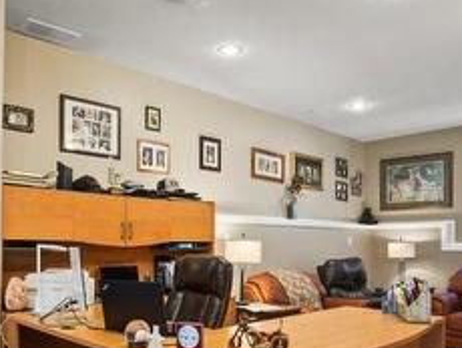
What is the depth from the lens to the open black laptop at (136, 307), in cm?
206.8
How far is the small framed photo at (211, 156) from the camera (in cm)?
463.7
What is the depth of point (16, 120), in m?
3.291
